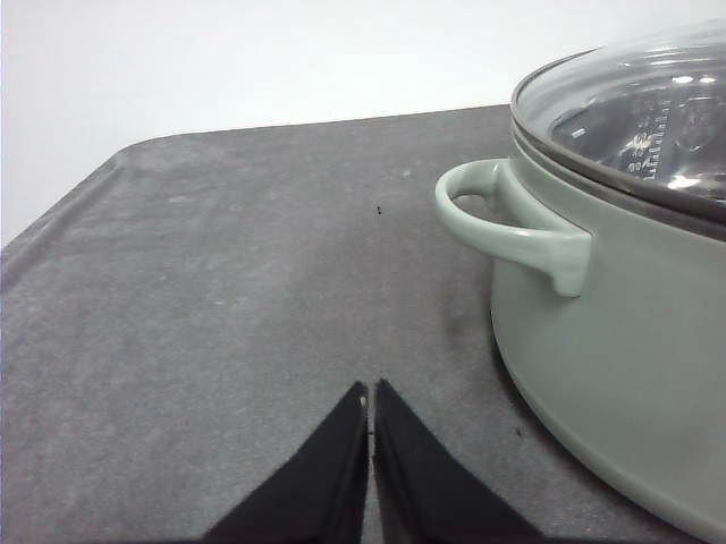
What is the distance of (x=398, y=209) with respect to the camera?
18.91 inches

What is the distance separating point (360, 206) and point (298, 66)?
0.998 ft

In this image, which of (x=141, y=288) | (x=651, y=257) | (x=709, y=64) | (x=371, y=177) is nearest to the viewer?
(x=651, y=257)

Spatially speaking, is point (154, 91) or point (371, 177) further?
point (154, 91)

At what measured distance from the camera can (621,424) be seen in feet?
0.606

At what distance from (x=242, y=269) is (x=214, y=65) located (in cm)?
40.3

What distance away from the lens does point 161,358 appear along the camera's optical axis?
330 millimetres

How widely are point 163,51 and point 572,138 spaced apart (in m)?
0.605

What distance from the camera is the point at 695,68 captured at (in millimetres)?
286

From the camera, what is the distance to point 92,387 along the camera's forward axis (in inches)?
12.36

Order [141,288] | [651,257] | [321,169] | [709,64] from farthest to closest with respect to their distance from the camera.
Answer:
[321,169], [141,288], [709,64], [651,257]

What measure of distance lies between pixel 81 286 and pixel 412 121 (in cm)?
46.4

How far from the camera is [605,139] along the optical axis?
286mm

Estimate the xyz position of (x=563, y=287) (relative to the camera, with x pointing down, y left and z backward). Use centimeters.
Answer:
(0.6, -6.4, -17.7)

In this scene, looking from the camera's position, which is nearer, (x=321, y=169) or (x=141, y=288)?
(x=141, y=288)

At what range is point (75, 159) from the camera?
0.743m

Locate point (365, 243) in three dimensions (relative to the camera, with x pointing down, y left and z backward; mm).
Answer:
(-24, 10, -432)

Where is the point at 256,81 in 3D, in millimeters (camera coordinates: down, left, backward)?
(-258, 163, -700)

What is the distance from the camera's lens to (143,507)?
24.2 centimetres

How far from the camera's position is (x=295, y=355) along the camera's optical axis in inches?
12.66

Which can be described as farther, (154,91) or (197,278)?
(154,91)

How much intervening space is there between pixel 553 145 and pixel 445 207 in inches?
1.69

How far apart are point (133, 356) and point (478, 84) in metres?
0.568
